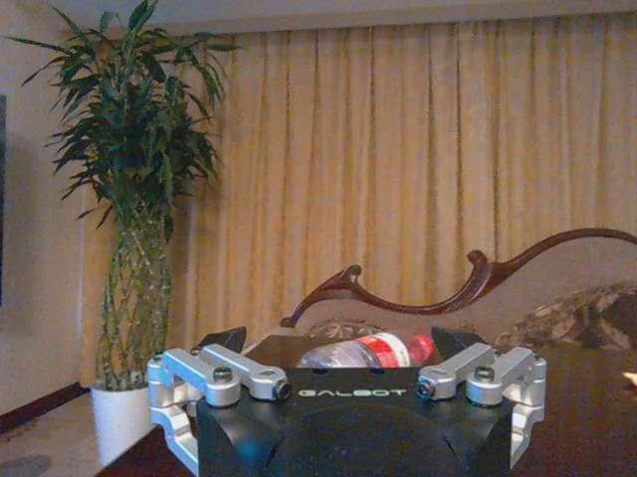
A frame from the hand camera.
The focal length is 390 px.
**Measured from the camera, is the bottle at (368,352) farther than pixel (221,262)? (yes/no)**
no

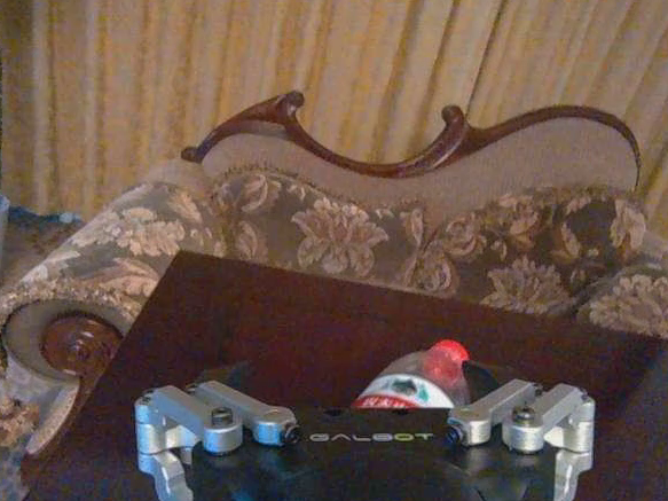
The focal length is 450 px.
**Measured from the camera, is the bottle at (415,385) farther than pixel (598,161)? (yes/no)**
no

